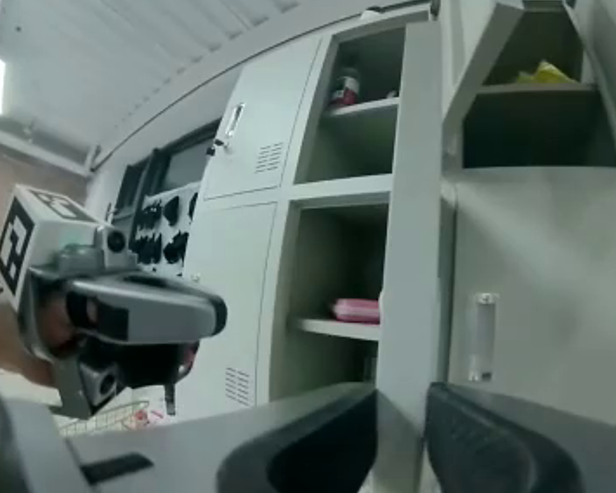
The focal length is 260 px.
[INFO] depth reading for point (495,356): 23.3 cm
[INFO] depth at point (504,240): 25.7 cm
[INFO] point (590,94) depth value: 24.1 cm
